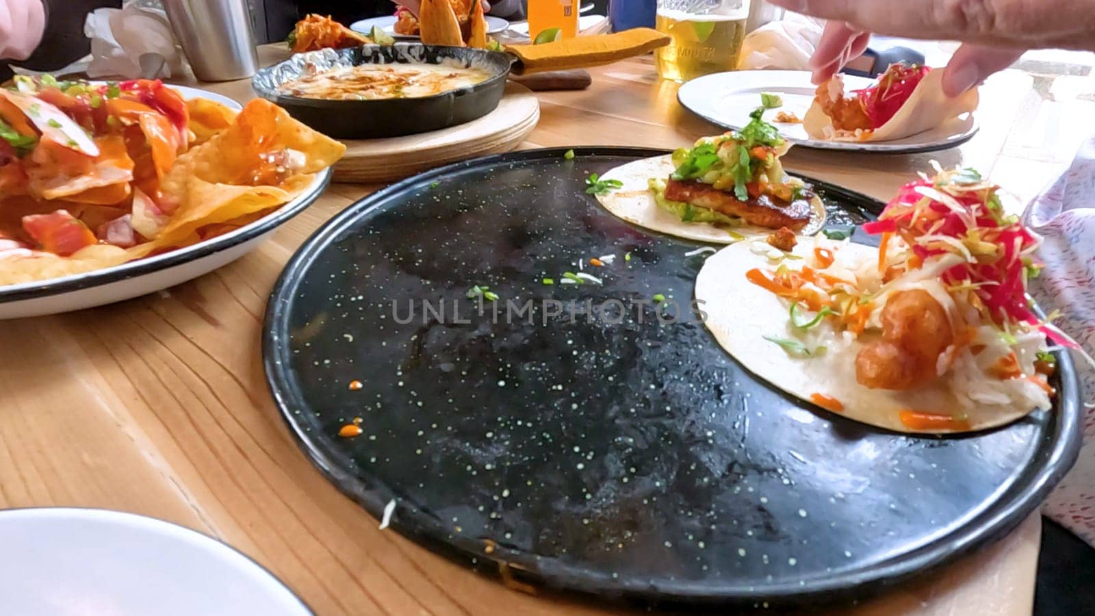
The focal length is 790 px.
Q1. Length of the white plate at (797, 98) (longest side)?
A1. 9.3 in.

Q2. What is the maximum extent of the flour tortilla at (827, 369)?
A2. 5.8 in.

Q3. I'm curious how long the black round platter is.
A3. 11.6 in.

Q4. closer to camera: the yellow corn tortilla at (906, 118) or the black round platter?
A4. The black round platter.

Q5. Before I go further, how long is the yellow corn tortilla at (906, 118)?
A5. 4.6 in.

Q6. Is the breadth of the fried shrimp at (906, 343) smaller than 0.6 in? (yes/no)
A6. No.

